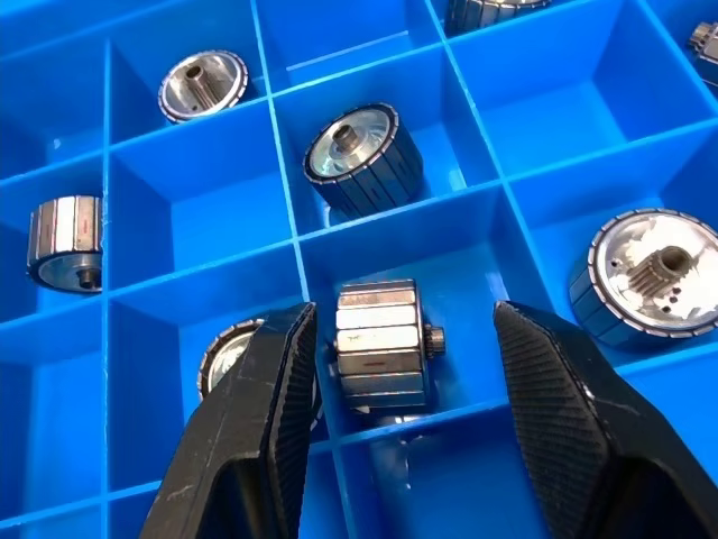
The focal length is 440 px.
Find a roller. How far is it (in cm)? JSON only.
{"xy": [380, 343], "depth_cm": 10.6}
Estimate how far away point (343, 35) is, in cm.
17.6
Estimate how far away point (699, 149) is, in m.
0.116
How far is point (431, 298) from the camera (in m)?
0.138
